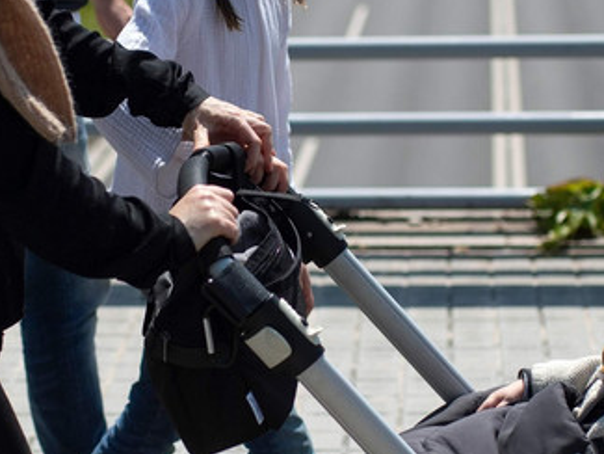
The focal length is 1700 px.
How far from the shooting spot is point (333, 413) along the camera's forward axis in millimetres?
2472

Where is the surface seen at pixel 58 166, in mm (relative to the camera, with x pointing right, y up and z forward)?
(-353, 88, 2456)

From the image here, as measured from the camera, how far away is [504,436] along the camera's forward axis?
8.85ft

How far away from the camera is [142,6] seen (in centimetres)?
314

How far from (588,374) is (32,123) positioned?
3.34 ft

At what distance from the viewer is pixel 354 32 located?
3861 centimetres

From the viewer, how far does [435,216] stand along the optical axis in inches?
257

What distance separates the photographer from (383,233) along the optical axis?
20.4ft

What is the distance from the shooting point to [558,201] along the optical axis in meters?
6.14

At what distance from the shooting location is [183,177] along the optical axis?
268 centimetres

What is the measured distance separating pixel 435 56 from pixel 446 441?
3.53 m

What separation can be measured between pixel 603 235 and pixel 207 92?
3177 mm

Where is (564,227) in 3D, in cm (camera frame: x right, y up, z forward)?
(92, 0, 599)

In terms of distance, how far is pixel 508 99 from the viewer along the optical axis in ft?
109

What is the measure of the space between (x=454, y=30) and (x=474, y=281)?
34419 mm

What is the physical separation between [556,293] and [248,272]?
10.6 feet

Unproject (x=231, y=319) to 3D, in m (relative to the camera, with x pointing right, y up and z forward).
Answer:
(-0.10, -0.13, 2.43)
